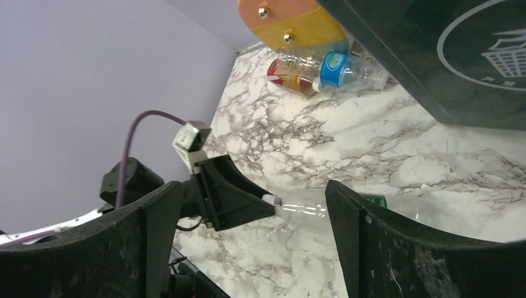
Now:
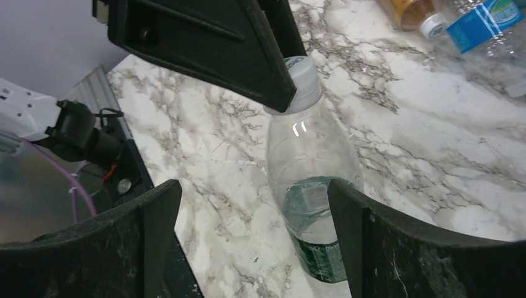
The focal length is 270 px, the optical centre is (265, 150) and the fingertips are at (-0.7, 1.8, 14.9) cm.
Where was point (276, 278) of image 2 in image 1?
[327, 297]
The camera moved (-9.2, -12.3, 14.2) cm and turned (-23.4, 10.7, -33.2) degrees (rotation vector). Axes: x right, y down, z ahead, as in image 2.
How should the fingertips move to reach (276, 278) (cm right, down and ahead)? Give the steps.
Same point in image 1: (327, 297)
Lens distortion: small
Corrected for the turn = (327, 297) rotated by (23.4, -10.7, 33.2) degrees = (223, 174)
Shift in y = 174 - 278 = -104 px
Pixels from centre = 174 - 150 = 24 px
Depth = (focal length * move down - pixels from centre * move ahead) / shift = (270 * (-12.3) - 24 * 14.2) / (-104) = (-3321 - 340.8) / (-104) = -3661.8 / (-104) = 35.2 cm
Right of the camera ~ 1.6 cm
Down from the camera ~ 16.7 cm
From the fingertips = (right, down, depth) - fingertips = (1.6, 16.7, 35.2) - (-0.7, 1.8, 14.9) = (2.3, 14.9, 20.3) cm
Between the fingers? no
